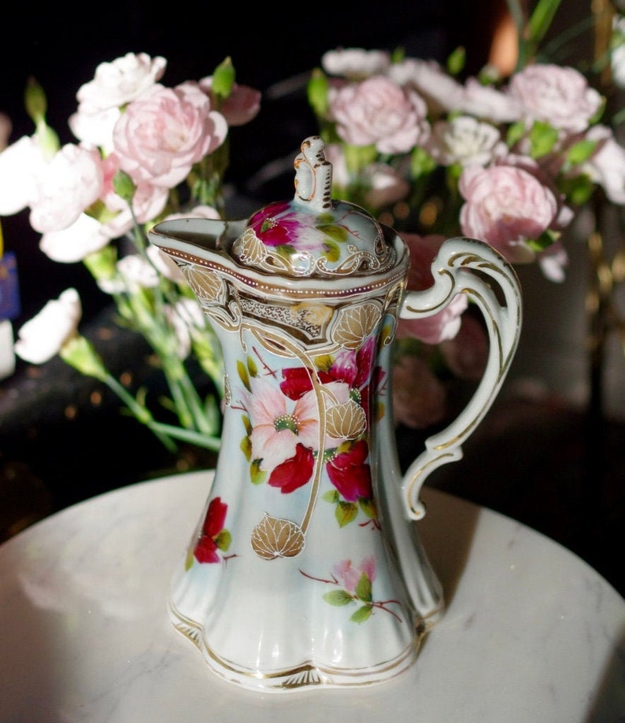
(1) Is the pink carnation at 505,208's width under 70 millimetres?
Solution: Yes
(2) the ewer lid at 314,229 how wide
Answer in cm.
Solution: 6.1 centimetres
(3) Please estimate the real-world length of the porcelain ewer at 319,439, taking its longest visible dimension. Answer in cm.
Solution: 23.4 centimetres
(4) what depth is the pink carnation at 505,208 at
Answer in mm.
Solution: 675 millimetres
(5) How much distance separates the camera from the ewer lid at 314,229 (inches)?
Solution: 21.2 inches
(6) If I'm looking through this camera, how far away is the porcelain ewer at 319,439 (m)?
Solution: 0.557 metres
